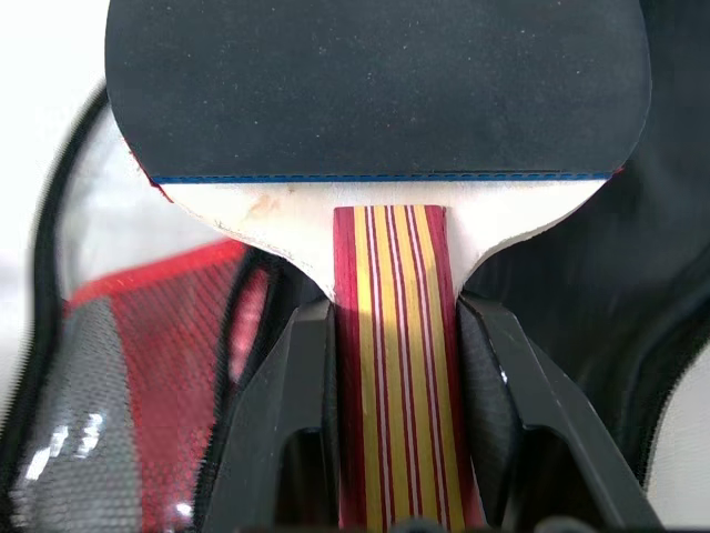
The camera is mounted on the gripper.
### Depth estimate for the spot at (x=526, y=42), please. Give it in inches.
It's about 4.2 inches away.

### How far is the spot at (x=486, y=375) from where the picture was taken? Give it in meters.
The spot at (x=486, y=375) sits about 0.069 meters away.

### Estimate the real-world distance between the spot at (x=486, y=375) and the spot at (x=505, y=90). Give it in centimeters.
Just about 7.0 centimeters.

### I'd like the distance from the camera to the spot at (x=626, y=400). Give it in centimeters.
12.1 centimeters, roughly.

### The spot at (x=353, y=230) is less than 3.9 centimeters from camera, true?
no

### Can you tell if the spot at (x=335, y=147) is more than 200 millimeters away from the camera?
no

